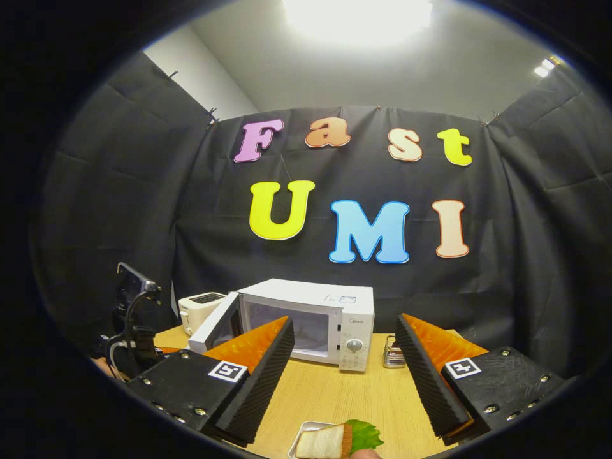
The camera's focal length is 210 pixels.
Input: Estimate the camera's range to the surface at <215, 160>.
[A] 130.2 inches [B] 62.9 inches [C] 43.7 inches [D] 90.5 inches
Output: C
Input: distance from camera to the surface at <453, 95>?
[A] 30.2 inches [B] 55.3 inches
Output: B
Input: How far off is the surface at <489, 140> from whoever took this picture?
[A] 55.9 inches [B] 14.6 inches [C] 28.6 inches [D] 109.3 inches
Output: C
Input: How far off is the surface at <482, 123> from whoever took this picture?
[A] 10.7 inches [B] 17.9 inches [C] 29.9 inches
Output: C
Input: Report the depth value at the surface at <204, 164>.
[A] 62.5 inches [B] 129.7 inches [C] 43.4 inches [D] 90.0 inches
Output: C
